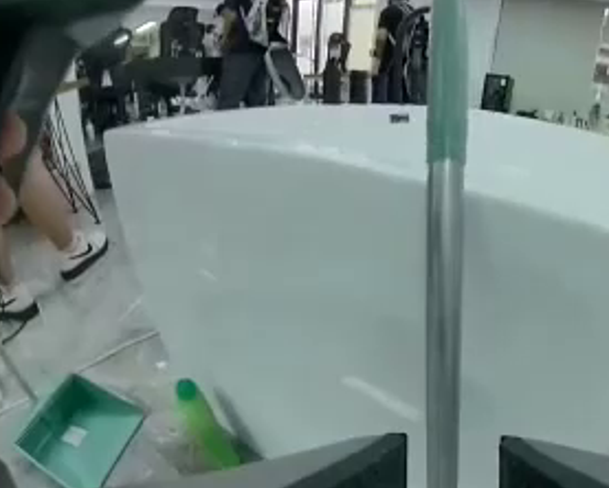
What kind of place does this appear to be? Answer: A busy indoor workspace or lab
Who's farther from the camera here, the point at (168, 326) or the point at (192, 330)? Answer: the point at (168, 326)
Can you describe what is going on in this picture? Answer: A large glossy white tub-like object fills most of the view, with a metal pole with a green upper part standing upright in front of it. On the floor to the left are a green tray and a green bottle. People and equipment can be seen in the background of a busy room.
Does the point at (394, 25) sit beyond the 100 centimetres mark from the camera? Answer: yes
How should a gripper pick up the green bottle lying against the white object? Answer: Grip it gently around its body so that it isn't crushed, then lift it clear of the white wall.
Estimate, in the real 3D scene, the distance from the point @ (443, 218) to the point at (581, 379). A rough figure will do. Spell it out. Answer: twelve centimetres
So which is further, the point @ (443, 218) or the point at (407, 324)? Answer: the point at (407, 324)
